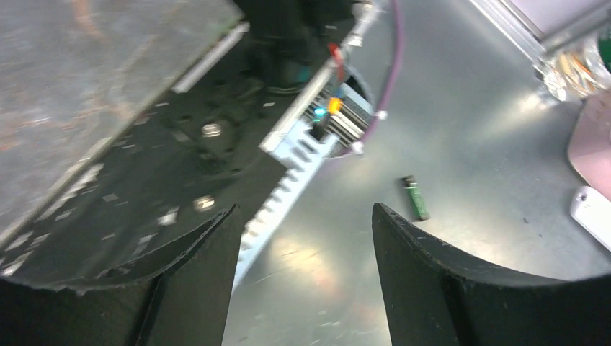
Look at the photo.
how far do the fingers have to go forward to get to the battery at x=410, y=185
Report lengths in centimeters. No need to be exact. Estimated 9 centimeters.
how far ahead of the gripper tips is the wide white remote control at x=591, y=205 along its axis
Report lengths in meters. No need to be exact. Approx. 0.11 meters.
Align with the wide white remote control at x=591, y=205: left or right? Right, judging by the image.
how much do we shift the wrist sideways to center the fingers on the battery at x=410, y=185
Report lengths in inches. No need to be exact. 4 inches right, roughly.
